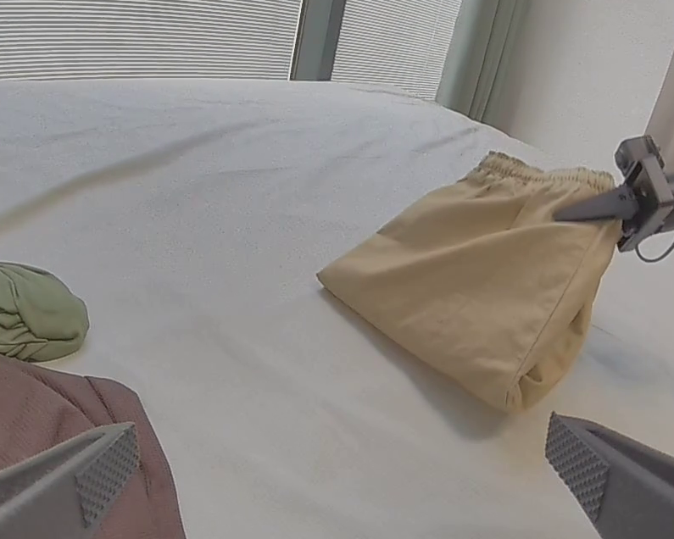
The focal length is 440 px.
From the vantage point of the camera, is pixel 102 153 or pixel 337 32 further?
pixel 337 32

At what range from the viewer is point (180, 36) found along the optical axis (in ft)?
3.958

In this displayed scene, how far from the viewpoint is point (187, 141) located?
2.321 ft

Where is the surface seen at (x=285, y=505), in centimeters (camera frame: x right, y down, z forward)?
(-3.3, 15.5, 27.3)

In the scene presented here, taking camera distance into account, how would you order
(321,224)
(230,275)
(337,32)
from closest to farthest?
1. (230,275)
2. (321,224)
3. (337,32)

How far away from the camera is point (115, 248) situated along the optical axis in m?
0.441

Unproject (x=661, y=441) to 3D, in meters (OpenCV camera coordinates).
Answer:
(0.315, 0.178, 0.363)

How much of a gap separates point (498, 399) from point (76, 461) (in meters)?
0.325

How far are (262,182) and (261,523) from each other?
0.497 metres

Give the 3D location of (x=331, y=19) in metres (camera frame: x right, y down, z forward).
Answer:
(-0.020, -0.880, 1.395)

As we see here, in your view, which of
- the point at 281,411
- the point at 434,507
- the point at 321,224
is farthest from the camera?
the point at 321,224

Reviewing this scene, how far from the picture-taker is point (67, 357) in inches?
12.65

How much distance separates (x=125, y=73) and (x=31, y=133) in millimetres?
659

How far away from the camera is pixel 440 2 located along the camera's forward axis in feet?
5.437

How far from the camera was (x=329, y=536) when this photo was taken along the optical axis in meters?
0.260

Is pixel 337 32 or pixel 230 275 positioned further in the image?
pixel 337 32

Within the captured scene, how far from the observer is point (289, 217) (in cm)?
58.3

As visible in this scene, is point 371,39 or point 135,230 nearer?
point 135,230

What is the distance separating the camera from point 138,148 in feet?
2.144

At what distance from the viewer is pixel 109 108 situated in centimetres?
79.8

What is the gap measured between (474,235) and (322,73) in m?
1.304

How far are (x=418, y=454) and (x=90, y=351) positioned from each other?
0.271 m

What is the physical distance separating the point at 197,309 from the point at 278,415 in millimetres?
133
